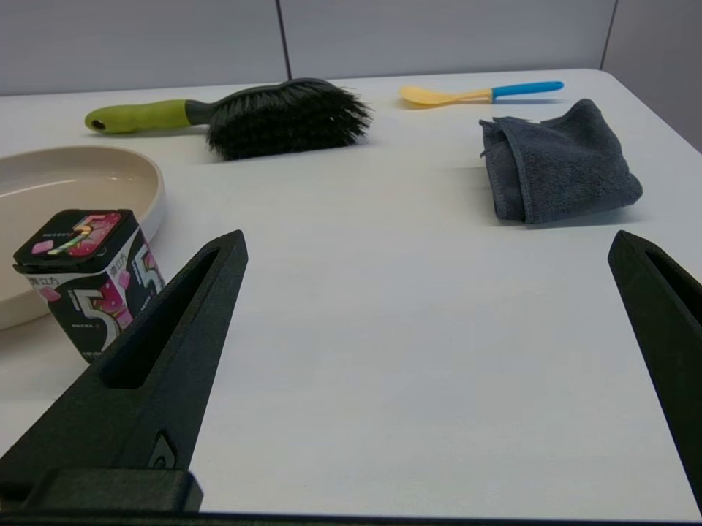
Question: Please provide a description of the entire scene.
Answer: Several household items rest on a white table, viewed between two black gripper fingers. A brush with a green handle and black bristles, a small yellow utensil with a blue handle, and a folded dark grey cloth lie toward the back. On the left, a black and pink package marked with the number 5 leans against a shallow, pale beige dish.

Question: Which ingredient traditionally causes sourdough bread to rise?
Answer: A fermented sourdough starter.

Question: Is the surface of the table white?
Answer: Yes, it is white.

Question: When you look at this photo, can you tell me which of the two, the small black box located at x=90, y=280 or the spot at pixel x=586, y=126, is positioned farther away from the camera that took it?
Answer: The spot at pixel x=586, y=126.

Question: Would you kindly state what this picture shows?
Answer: The picture shows a robotic gripper's view of a white tabletop holding a brush, a small utensil, a cloth, a dish and a small package.

